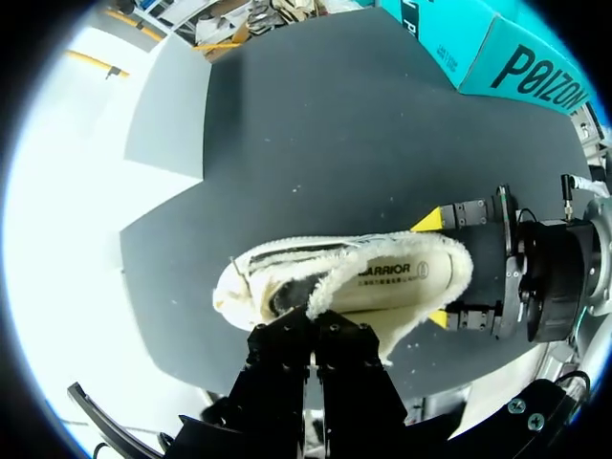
1. how far past point (x=310, y=61) is point (x=137, y=243), depth-wise
Spell it out.
eleven centimetres
2. Compute the depth of point (x=398, y=144) in camera coordinates. Spell it out.
twenty centimetres
3. Point (x=278, y=104) vs point (x=396, y=216): is the first one farther from the camera? (yes/no)
yes
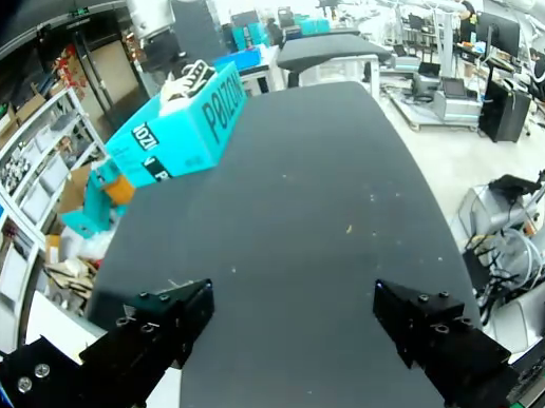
4. Compute the depth of point (x=232, y=182) in camera coordinates. Spell it out.
forty-four centimetres
5. Point (x=335, y=283) vs point (x=363, y=178): is the first one farther from the camera? (yes/no)
no
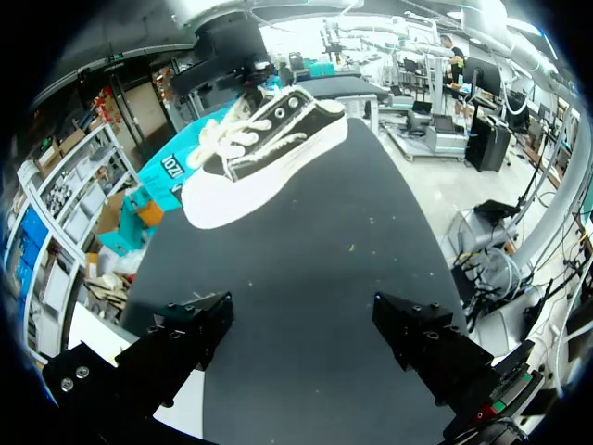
6. Compute the depth of point (x=294, y=216) in camera coordinates. Spell it out.
thirty-eight centimetres
7. Point (x=403, y=292) vs point (x=461, y=201): is the first one farther from the camera? (yes/no)
no
